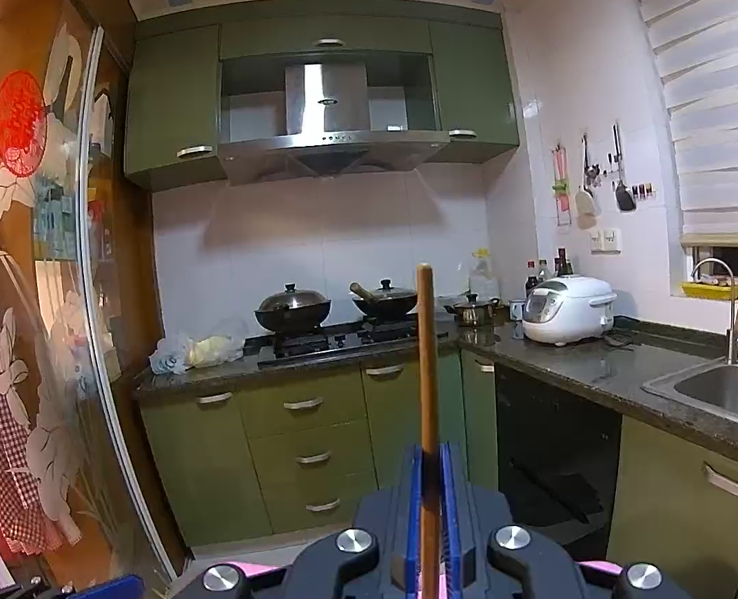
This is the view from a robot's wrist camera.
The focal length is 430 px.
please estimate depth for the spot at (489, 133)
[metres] 1.812
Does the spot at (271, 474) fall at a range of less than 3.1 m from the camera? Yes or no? yes
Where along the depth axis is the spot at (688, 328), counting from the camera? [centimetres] 111.3
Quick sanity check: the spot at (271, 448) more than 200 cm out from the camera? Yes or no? no
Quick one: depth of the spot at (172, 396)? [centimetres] 143.0
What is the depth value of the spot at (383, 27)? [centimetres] 169.4
